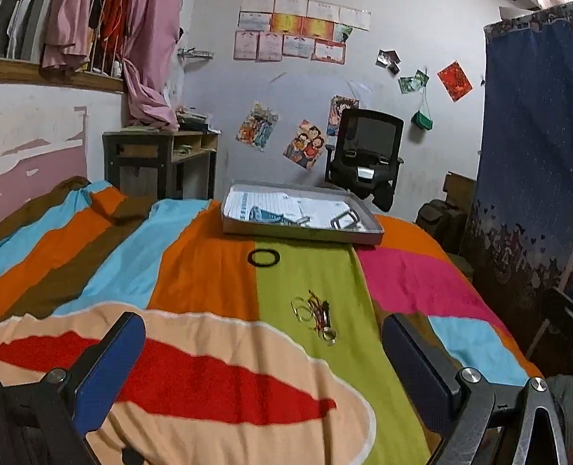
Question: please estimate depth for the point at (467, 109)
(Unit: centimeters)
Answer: 222.2 centimeters, roughly.

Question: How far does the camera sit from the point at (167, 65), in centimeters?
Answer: Depth: 150.9 centimeters.

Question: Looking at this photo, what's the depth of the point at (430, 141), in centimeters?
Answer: Maybe 234.8 centimeters.

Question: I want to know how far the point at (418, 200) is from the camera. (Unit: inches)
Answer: Close to 100.2 inches.

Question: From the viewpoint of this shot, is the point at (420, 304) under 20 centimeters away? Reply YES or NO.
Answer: NO.

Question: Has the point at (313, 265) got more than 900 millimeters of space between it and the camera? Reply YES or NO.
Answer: NO.

